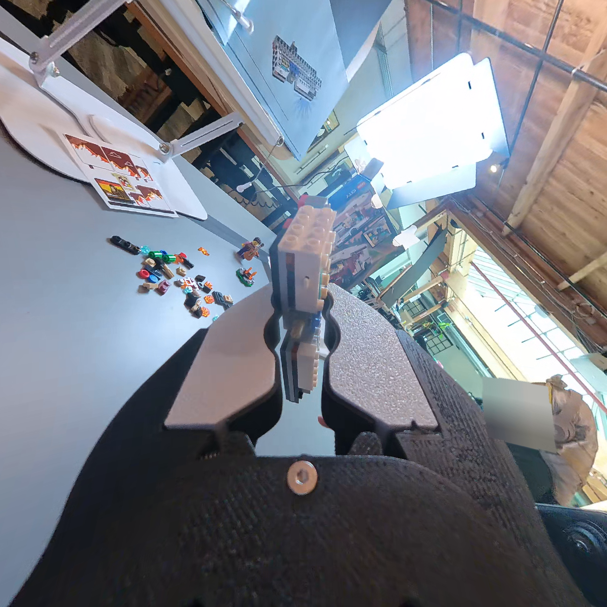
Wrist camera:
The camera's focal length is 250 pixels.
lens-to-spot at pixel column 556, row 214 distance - 360.3 cm
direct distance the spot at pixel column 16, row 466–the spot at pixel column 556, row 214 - 526.6 cm
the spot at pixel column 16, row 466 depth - 10.5 cm
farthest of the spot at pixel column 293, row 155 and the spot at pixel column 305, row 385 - the spot at pixel column 293, row 155
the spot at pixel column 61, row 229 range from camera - 18.4 cm
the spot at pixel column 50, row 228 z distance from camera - 17.7 cm
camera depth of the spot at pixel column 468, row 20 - 254.5 cm
